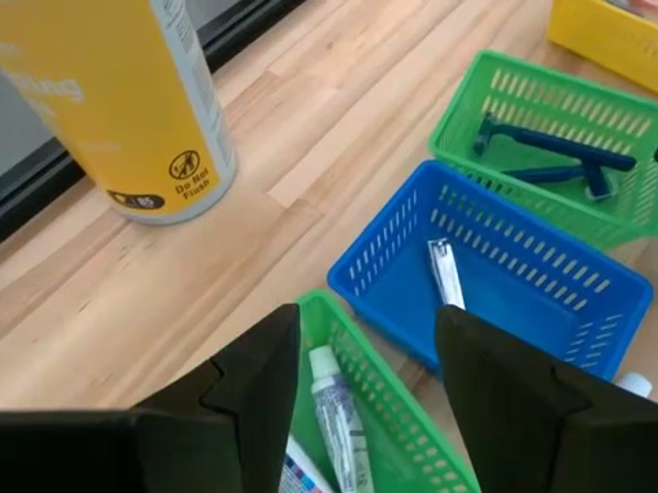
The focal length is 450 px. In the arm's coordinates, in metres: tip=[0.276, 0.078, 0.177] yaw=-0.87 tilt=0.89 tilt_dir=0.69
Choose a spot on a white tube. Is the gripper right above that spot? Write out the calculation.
White tube: pixel (340, 422)
Where the gripper would land: (349, 432)
Error right in the picture ≈ -0.005 m
Error up in the picture ≈ 0.005 m
Picture right, in the arm's axes = (cos(yaw), sin(yaw)) = (cos(-0.87), sin(-0.87)) = (0.645, -0.764)
Picture up, in the arm's axes = (-sin(yaw), cos(yaw)) = (0.764, 0.645)
Move = error right × picture right + error up × picture up = -0.005 × (0.645, -0.764) + 0.005 × (0.764, 0.645) = (0.001, 0.007) m
Goal = tip + move = (0.276, 0.078) + (0.001, 0.007) = (0.277, 0.085) m
Length of the move = √(0.001² + 0.007²) = 0.007 m
Lined up (within 0.02 m)? 0.007 < 0.02, so yes
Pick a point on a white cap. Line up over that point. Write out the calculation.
White cap: pixel (324, 364)
Where the gripper would land: (349, 432)
Error right in the picture ≈ -0.014 m
Error up in the picture ≈ 0.039 m
Picture right, in the arm's axes = (cos(yaw), sin(yaw)) = (cos(-0.87), sin(-0.87)) = (0.645, -0.764)
Picture up, in the arm's axes = (-sin(yaw), cos(yaw)) = (0.764, 0.645)
Move = error right × picture right + error up × picture up = -0.014 × (0.645, -0.764) + 0.039 × (0.764, 0.645) = (0.021, 0.036) m
Goal = tip + move = (0.276, 0.078) + (0.021, 0.036) = (0.297, 0.114) m
Length of the move = √(0.021² + 0.036²) = 0.042 m
Lined up before moving (within 0.02 m)? 0.042 ≥ 0.02, so no
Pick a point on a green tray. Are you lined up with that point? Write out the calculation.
Green tray: pixel (418, 466)
Where the gripper would land: (349, 432)
Error right in the picture ≈ 0.038 m
Error up in the picture ≈ -0.017 m
Picture right, in the arm's axes = (cos(yaw), sin(yaw)) = (cos(-0.87), sin(-0.87)) = (0.645, -0.764)
Picture up, in the arm's axes = (-sin(yaw), cos(yaw)) = (0.764, 0.645)
Move = error right × picture right + error up × picture up = 0.038 × (0.645, -0.764) + (-0.017) × (0.764, 0.645) = (0.012, -0.040) m
Goal = tip + move = (0.276, 0.078) + (0.012, -0.040) = (0.288, 0.038) m
Length of the move = √(0.012² + (-0.040)²) = 0.042 m
Lined up (within 0.02 m)? 0.042 ≥ 0.02, so no
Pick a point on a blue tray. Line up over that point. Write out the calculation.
Blue tray: pixel (550, 289)
Where the gripper would land: (349, 432)
Error right in the picture ≈ 0.137 m
Error up in the picture ≈ 0.089 m
Picture right, in the arm's axes = (cos(yaw), sin(yaw)) = (cos(-0.87), sin(-0.87)) = (0.645, -0.764)
Picture up, in the arm's axes = (-sin(yaw), cos(yaw)) = (0.764, 0.645)
Move = error right × picture right + error up × picture up = 0.137 × (0.645, -0.764) + 0.089 × (0.764, 0.645) = (0.156, -0.047) m
Goal = tip + move = (0.276, 0.078) + (0.156, -0.047) = (0.432, 0.031) m
Length of the move = √(0.156² + (-0.047)²) = 0.163 m
Lined up before moving (within 0.02 m)? 0.163 ≥ 0.02, so no
